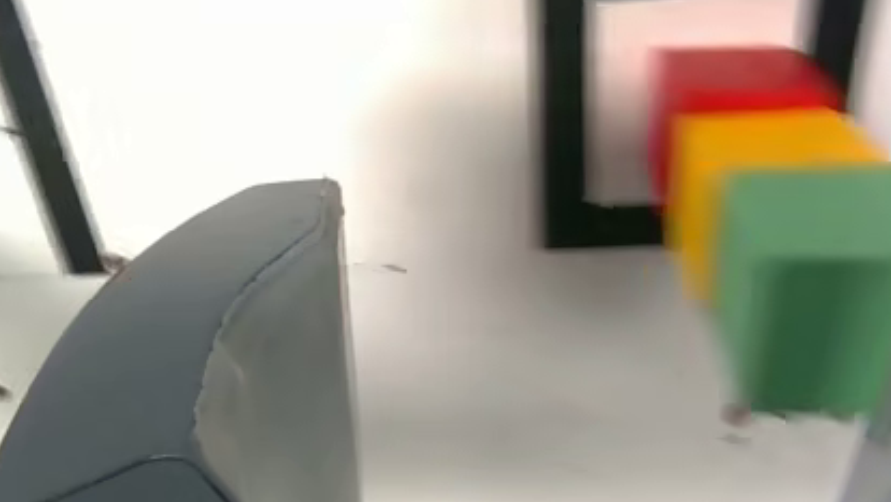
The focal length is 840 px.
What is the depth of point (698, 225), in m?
0.21
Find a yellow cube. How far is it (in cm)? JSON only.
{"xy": [713, 145], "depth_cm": 21.0}
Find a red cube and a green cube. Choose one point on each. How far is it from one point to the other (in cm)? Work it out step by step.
Red cube: at (717, 80), depth ≈ 23.6 cm
Green cube: at (838, 255), depth ≈ 16.5 cm
Difference across the image ≈ 5.1 cm
Depth difference = 23.6 - 16.5 = 7.1 cm
Total distance = √(difference across the image² + depth difference²) = √(5.1² + 7.1²) = 8.7 cm
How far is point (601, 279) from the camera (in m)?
0.31
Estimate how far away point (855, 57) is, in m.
0.25
